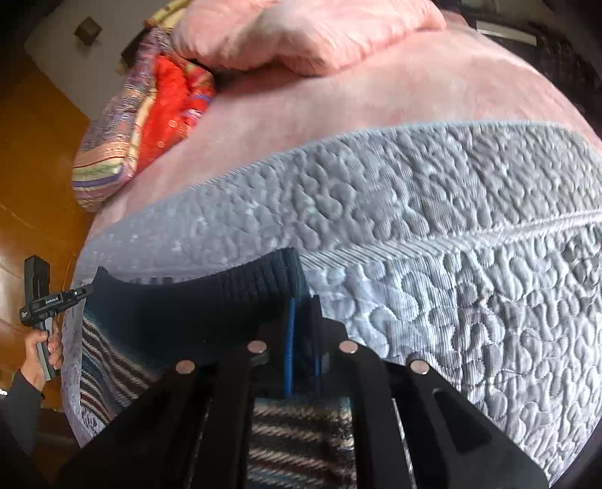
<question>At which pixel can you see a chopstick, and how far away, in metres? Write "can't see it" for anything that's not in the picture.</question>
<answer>can't see it</answer>
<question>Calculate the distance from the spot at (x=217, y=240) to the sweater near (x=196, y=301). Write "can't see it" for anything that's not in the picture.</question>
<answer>0.081 m</answer>
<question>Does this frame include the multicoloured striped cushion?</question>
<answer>yes</answer>
